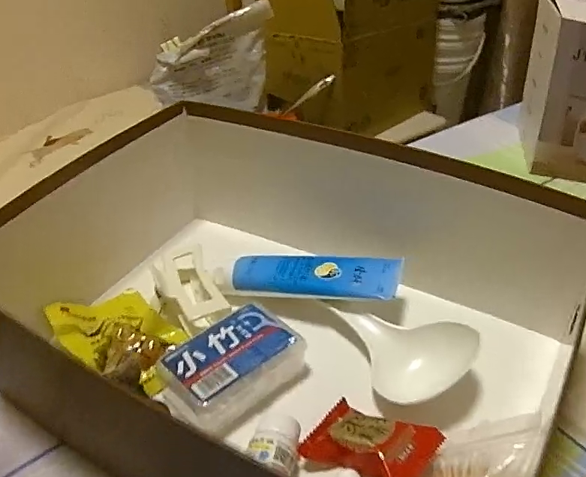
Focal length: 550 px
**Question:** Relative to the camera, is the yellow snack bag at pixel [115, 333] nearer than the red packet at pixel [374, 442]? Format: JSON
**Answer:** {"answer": false}

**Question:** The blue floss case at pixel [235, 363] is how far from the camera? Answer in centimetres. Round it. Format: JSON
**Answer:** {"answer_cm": 33}

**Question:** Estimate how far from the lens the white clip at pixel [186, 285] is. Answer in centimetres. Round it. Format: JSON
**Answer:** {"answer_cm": 42}

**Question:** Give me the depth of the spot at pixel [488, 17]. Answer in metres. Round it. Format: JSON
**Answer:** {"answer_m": 1.52}

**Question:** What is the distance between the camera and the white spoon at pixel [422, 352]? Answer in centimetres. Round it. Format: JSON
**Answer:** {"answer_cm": 35}

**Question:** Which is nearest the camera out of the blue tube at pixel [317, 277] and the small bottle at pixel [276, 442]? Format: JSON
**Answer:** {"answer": "small bottle"}

